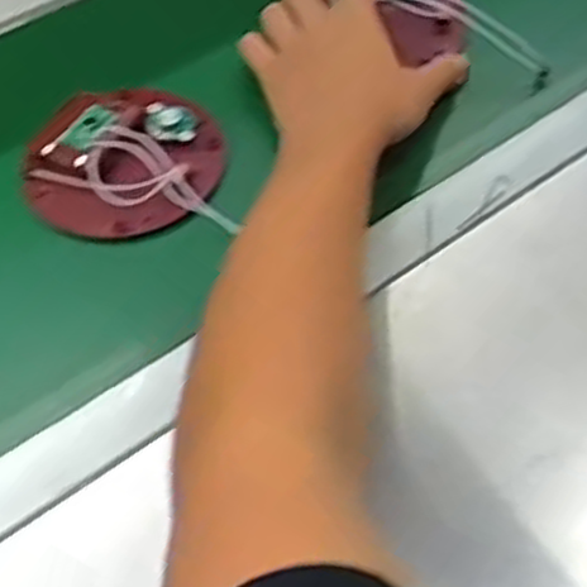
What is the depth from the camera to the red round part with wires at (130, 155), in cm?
58.9
